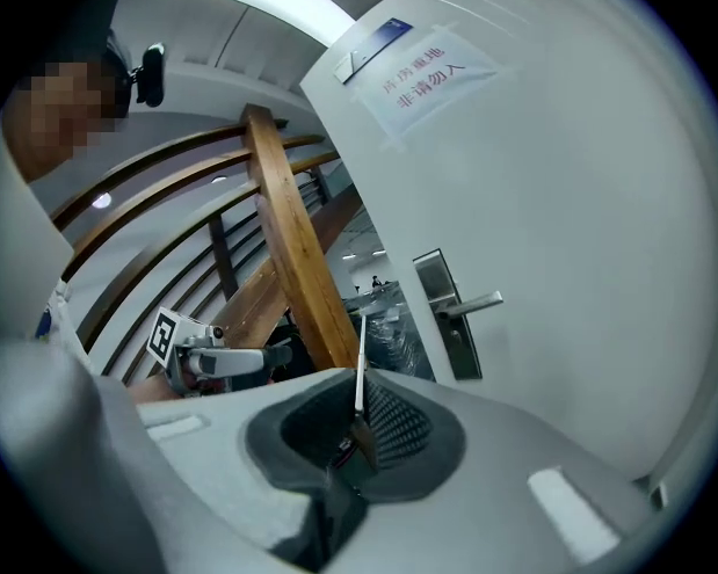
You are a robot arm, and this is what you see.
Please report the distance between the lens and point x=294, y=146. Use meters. 0.848 meters.
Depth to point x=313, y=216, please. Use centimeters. 87.2 centimeters.
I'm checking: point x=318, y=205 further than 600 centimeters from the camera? No.
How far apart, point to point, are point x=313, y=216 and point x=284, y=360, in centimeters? 82.3 centimeters.
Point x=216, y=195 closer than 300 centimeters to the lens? Yes.
